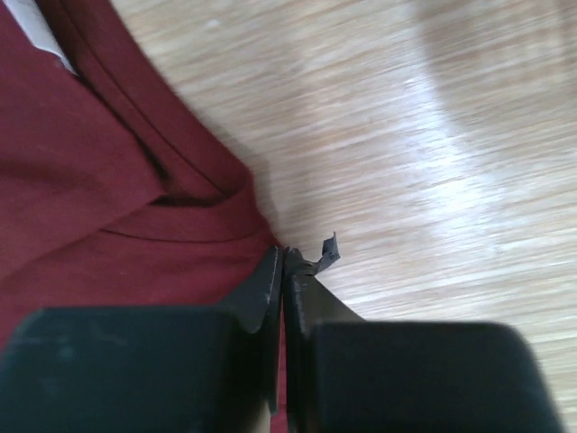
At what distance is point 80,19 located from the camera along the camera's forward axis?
123mm

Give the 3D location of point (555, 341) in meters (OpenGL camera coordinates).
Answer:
(0.119, -0.056, -0.157)

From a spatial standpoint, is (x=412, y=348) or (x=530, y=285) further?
(x=530, y=285)

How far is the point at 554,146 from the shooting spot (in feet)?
0.41

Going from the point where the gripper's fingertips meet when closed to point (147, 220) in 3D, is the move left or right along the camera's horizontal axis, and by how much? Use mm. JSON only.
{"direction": "left", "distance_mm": 58}

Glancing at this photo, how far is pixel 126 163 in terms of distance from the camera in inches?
5.47

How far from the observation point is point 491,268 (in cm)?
14.6

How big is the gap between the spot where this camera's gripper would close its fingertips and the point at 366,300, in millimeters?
43

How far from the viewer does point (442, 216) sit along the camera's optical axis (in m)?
0.14

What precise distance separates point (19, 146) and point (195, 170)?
2.76 inches

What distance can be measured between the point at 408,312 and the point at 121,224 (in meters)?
0.13

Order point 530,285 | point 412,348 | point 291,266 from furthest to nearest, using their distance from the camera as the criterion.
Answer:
point 530,285 → point 291,266 → point 412,348

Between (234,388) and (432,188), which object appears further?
(432,188)

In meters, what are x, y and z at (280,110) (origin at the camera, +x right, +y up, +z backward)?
(-0.003, 0.039, -0.130)

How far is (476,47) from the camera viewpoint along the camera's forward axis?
116 mm

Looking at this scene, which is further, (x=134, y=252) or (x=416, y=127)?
(x=134, y=252)

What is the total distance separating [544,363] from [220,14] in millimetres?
202

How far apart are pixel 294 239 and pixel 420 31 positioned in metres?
0.09

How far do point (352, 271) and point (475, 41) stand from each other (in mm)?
96

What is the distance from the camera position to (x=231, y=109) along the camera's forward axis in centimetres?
13.2

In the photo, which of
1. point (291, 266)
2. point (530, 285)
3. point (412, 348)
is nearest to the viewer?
point (412, 348)

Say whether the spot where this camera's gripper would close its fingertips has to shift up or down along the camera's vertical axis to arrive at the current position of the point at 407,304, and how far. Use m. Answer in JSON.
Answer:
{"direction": "down", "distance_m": 0.021}

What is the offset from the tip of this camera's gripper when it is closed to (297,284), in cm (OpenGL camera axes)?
(0.5, -0.2, 4.6)

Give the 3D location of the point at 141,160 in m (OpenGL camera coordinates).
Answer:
(-0.058, 0.022, -0.138)

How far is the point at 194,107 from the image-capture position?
13.3 centimetres

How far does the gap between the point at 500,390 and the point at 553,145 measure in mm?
128

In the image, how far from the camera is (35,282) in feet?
0.54
